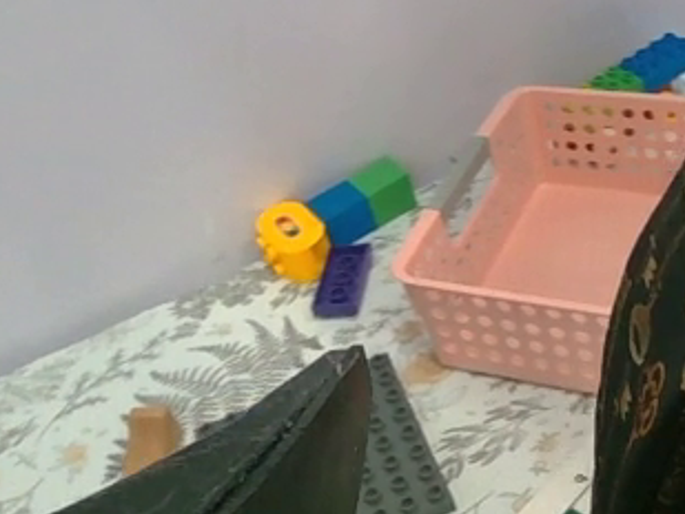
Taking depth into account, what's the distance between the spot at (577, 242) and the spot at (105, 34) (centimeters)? 33.5 centimeters
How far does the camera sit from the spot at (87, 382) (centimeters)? 69.1 centimeters
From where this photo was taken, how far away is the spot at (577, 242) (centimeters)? 65.4 centimeters
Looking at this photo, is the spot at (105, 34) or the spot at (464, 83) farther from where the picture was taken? the spot at (464, 83)
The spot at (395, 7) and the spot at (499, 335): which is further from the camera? the spot at (395, 7)
